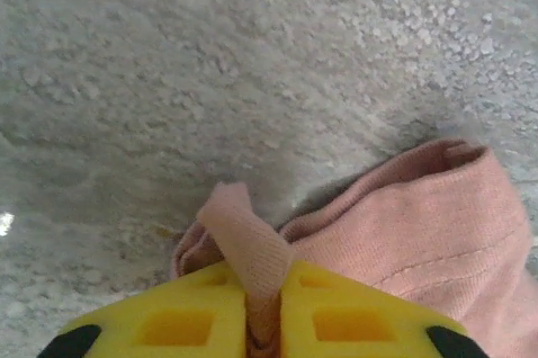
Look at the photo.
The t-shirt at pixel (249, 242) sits 23 millimeters from the gripper's fingertips.
